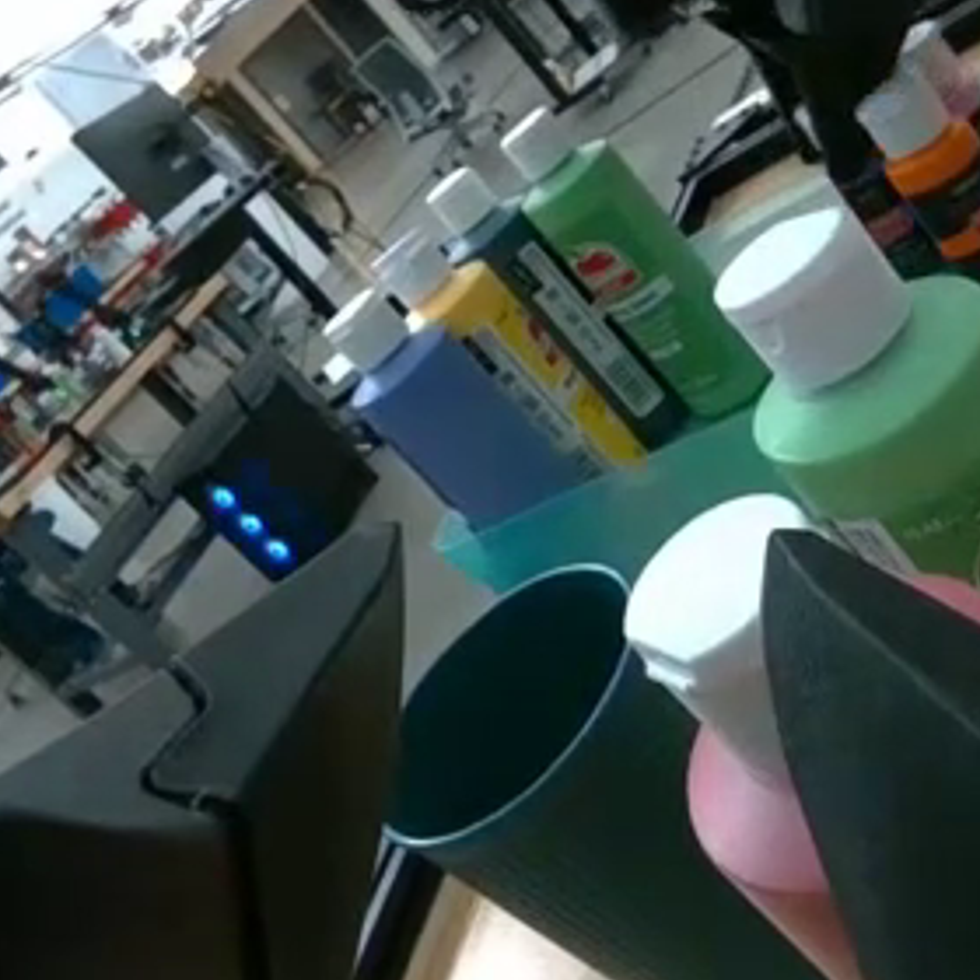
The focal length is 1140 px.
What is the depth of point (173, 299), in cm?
329.7
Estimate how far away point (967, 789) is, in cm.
6.9
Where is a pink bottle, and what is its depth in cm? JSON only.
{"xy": [691, 610], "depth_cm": 13.1}
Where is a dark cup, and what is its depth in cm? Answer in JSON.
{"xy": [645, 908], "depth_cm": 24.7}
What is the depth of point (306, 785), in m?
0.063
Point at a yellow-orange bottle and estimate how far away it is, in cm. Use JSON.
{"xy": [932, 145], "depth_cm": 41.1}
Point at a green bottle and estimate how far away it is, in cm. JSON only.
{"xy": [589, 208], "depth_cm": 49.8}
